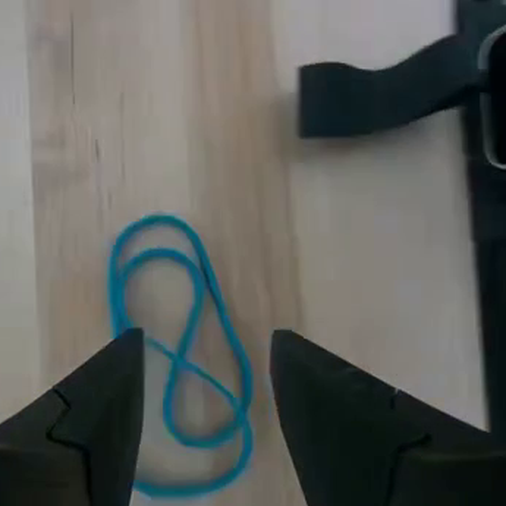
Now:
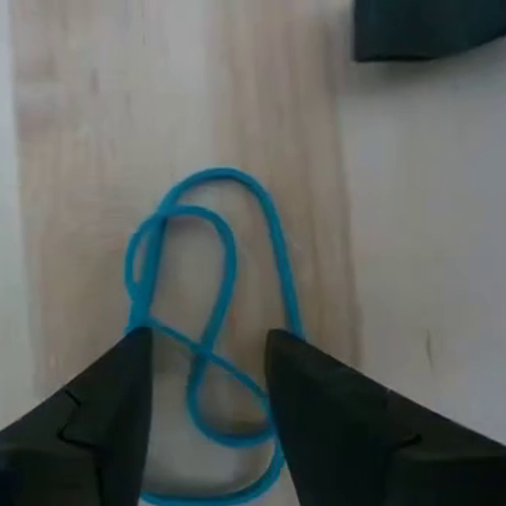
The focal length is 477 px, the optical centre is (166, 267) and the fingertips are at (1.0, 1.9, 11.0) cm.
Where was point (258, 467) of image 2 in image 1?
[226, 462]
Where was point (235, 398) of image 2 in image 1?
[207, 401]
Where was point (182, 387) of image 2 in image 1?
[160, 392]
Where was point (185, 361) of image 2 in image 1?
[163, 369]
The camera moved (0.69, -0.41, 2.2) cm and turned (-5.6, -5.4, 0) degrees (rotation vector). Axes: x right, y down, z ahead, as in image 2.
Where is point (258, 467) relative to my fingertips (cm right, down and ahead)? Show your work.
Same point in image 1: (226, 462)
Lens distortion: small
Corrected for the turn = (226, 462) rotated by (5.6, 5.4, 0) degrees = (270, 412)
Parallax in y = 412 - 467 = -55 px
Pixels from centre = 412 - 267 = 145 px
Depth = (focal length * move down - pixels from centre * move ahead) / parallax = (477 * (-0.41) - 145 * 2.2) / (-55) = (-195.57 - 319) / (-55) = -514.57 / (-55) = 9.4 cm
Right of the camera = (x - centre x) * depth / focal length = (258 - 166) * 9.4 / 477 = 1.8 cm
Down from the camera = (y - centre y) * depth / focal length = (467 - 267) * 9.4 / 477 = 3.9 cm
From the fingertips = (right, down, depth) - fingertips = (1.8, 3.9, 9.4) - (1.0, 1.9, 11.0) = (0.8, 2.0, -1.6) cm
Between the fingers? maybe
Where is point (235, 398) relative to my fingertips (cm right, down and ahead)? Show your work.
Same point in image 1: (207, 401)
Lens distortion: small
Corrected for the turn = (207, 401) rotated by (5.6, 5.4, 0) degrees = (251, 353)
Parallax in y = 353 - 398 = -45 px
Pixels from centre = 353 - 267 = 86 px
Depth = (focal length * move down - pixels from centre * move ahead) / parallax = (477 * (-0.41) - 86 * 2.2) / (-45) = (-195.57 - 189.2) / (-45) = -384.77 / (-45) = 8.6 cm
Right of the camera = (x - centre x) * depth / focal length = (235 - 166) * 8.6 / 477 = 1.2 cm
Down from the camera = (y - centre y) * depth / focal length = (398 - 267) * 8.6 / 477 = 2.4 cm
From the fingertips = (right, down, depth) - fingertips = (1.2, 2.4, 8.6) - (1.0, 1.9, 11.0) = (0.2, 0.5, -2.4) cm
Between the fingers? yes
